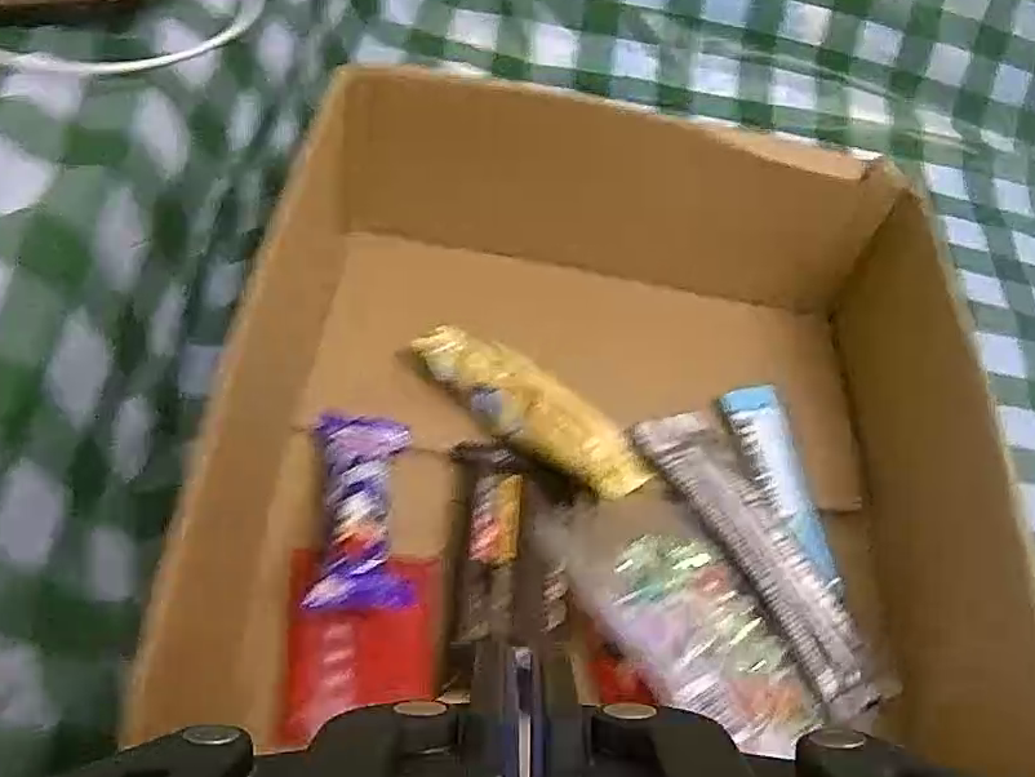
Suppose the photo fades out column by column, beginning on the right. Is the purple bar gone before the middle of the picture? Answer: no
If this photo were mirrored left-to-right, would the purple bar then appear to the left of the yellow packet at pixel (536,408)? Answer: no
